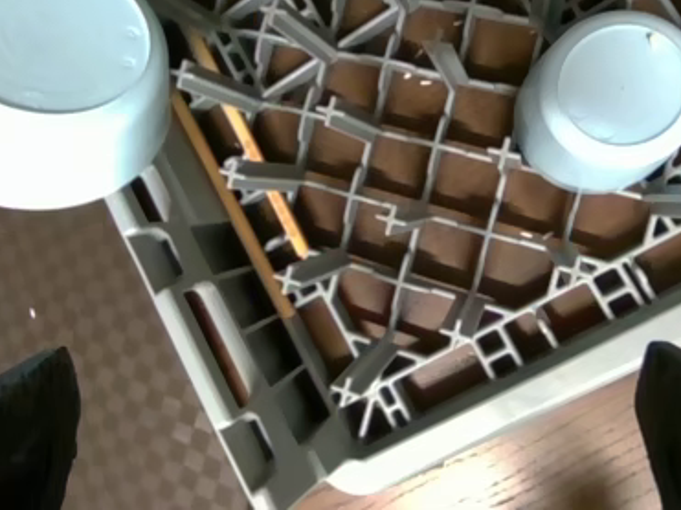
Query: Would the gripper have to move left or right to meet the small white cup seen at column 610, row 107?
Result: Right
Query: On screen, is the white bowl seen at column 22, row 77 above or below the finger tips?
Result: Above
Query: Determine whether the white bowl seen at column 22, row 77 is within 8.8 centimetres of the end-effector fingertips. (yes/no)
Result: No
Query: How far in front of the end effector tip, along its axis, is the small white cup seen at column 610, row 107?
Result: 0.131 metres
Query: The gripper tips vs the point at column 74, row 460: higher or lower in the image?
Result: Higher
